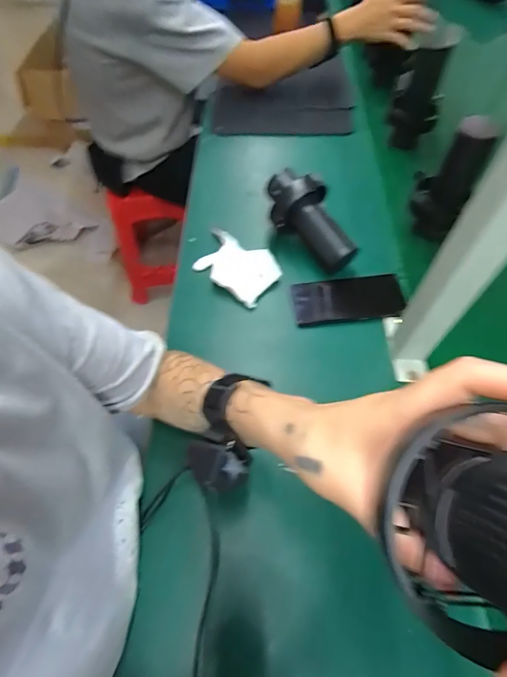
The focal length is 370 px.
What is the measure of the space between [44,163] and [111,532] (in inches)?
76.67

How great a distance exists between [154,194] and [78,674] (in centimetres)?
106.5

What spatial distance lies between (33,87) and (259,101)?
46.27 inches

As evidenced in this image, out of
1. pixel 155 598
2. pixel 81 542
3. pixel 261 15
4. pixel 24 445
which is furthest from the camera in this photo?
pixel 261 15

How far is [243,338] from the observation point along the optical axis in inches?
20.97

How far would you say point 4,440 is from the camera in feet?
0.77

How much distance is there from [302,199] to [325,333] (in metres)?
0.20

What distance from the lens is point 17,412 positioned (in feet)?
0.80

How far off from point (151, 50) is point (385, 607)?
0.98 metres

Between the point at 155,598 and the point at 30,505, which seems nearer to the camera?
the point at 30,505

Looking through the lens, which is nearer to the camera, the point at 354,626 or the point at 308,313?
the point at 354,626

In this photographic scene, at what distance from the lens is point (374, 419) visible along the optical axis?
0.640 feet

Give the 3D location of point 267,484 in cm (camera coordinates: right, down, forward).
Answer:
(1.8, 19.5, 49.1)

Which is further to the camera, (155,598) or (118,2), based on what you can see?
(118,2)

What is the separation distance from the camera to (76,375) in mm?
296

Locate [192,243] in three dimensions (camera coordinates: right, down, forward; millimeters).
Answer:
(-100, -155, 602)

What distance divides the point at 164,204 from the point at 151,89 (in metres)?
0.33

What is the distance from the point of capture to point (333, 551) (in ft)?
1.42

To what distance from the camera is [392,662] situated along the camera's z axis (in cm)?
34.6

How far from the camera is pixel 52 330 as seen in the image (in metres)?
0.27

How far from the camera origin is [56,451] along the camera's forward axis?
0.923 feet

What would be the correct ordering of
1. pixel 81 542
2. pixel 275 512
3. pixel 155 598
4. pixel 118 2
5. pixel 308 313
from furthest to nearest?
pixel 118 2, pixel 308 313, pixel 275 512, pixel 155 598, pixel 81 542

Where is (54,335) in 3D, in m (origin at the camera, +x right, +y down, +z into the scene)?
(-0.148, -0.003, 0.273)
